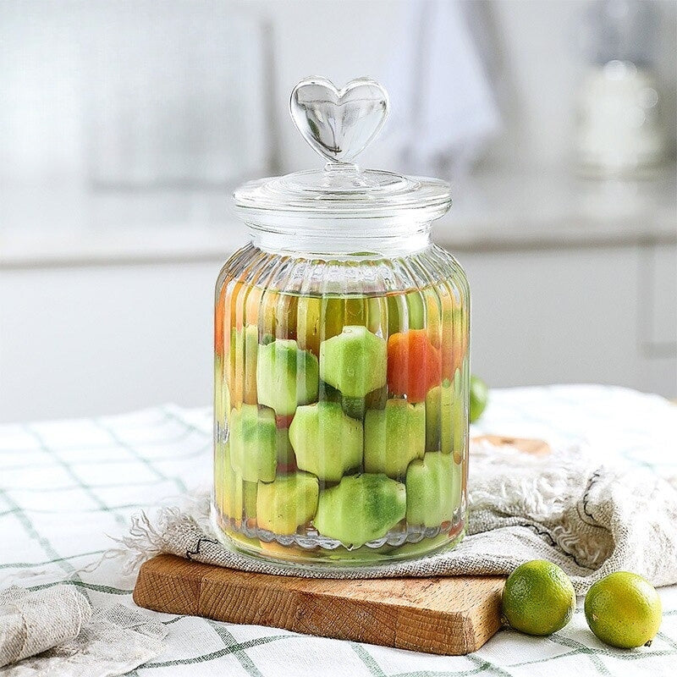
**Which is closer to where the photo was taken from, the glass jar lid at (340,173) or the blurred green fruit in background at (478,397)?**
The glass jar lid.

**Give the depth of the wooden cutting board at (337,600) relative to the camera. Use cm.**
79.0 cm.

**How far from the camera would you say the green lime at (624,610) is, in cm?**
77.5 cm.

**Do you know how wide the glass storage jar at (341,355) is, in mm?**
119 mm.

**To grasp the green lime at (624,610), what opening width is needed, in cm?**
3.6 cm.

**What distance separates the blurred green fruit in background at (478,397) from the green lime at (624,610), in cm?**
34.8 cm.

